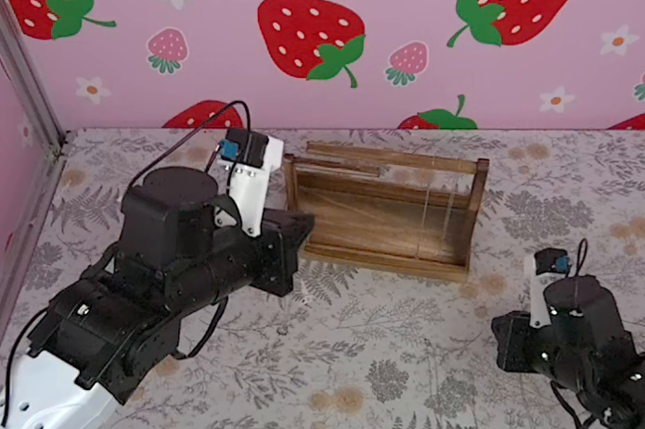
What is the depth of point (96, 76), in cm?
118.0
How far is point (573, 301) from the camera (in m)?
0.666
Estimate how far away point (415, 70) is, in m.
1.182
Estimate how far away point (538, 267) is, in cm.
79.7
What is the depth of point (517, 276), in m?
1.045
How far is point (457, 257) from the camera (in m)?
1.034
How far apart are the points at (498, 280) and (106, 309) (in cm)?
69.5
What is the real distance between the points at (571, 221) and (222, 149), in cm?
72.3
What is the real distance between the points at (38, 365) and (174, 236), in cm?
12.7
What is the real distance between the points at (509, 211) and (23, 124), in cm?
85.5
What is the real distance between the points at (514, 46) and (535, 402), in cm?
57.0
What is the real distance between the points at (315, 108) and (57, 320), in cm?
80.6
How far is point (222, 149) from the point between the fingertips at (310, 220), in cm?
15.3
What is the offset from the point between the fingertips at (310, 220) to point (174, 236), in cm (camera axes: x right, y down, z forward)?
-9.2, 0.5, -19.3
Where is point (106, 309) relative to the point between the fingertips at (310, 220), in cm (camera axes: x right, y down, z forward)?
-13.7, 5.7, -21.2
